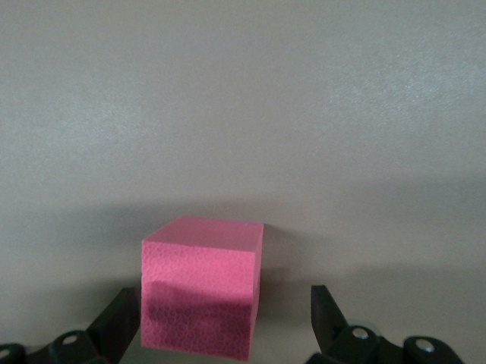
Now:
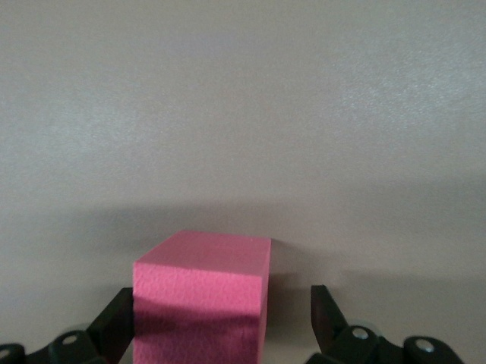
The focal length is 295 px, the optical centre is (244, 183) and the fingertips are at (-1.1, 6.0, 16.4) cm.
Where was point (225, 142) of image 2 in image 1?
[224, 135]
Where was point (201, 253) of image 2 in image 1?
[201, 234]
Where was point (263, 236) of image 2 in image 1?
[257, 221]
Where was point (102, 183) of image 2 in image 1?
[109, 174]
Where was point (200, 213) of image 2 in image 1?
[200, 201]
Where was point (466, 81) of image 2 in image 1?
[438, 82]
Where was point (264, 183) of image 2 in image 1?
[259, 173]
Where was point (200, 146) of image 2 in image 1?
[200, 140]
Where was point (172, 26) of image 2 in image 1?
[175, 29]
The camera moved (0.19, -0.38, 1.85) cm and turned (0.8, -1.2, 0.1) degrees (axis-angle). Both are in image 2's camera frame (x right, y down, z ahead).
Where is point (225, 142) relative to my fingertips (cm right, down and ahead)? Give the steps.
Same point in image 1: (224, 135)
Lens distortion: small
Without the rotation = (224, 135) rotated by (-0.8, 1.2, -0.1) degrees = (230, 139)
Shift in x = 230 - 225 = 5 px, too small to triangulate
Depth ~ 18.1 cm
Right of the camera = (x - centre x) * depth / focal length = (225 - 244) * 18.1 / 295 = -1.2 cm
Down from the camera = (y - centre y) * depth / focal length = (142 - 183) * 18.1 / 295 = -2.5 cm
Offset = (right, down, depth) - fingertips = (-1.2, -2.5, 18.1) - (-1.1, 6.0, 16.4) = (-0.1, -8.5, 1.7) cm
Between the fingers? no
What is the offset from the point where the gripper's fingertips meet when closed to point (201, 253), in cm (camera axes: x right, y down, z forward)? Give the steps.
Same point in image 1: (201, 234)
Lens distortion: small
Without the rotation = (201, 234) rotated by (-0.8, 1.2, -0.1) degrees = (207, 238)
Shift in y = 238 - 253 = -15 px
Pixels from centre = 238 - 183 = 55 px
Depth = (focal length * move down - pixels from centre * move ahead) / shift = (295 * (-0.38) - 55 * 1.85) / (-15) = (-112.1 - 101.75) / (-15) = -213.85 / (-15) = 14.3 cm
Right of the camera = (x - centre x) * depth / focal length = (201 - 244) * 14.3 / 295 = -2.1 cm
Down from the camera = (y - centre y) * depth / focal length = (253 - 183) * 14.3 / 295 = 3.4 cm
Offset = (right, down, depth) - fingertips = (-2.1, 3.4, 14.3) - (-1.1, 6.0, 16.4) = (-1.0, -2.6, -2.1) cm
Between the fingers? no
